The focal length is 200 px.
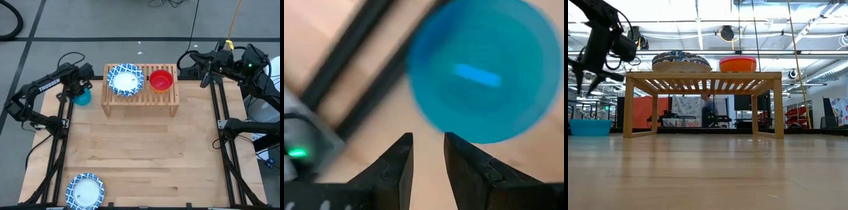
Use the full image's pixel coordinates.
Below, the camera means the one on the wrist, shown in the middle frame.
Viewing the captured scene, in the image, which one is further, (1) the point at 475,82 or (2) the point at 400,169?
(1) the point at 475,82

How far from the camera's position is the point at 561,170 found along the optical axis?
0.696 ft

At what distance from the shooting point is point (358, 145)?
23.7cm

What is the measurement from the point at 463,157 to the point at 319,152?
0.642 ft

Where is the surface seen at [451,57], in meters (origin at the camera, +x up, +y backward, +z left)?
(0.048, -0.203, -0.026)

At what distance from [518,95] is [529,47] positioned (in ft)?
0.149

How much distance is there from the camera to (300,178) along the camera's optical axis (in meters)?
0.210

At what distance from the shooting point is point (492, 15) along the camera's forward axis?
18.9cm

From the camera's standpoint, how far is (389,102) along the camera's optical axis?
0.733 ft

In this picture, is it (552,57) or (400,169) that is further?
(552,57)

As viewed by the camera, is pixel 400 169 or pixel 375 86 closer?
pixel 400 169

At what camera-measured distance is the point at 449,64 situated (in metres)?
0.205

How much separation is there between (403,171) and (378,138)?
17.0 centimetres

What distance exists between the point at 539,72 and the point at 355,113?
18.9cm

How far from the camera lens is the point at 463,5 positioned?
0.613 ft

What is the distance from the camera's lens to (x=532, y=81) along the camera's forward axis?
19.7 cm

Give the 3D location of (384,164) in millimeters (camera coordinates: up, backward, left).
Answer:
(-20, -67, 14)
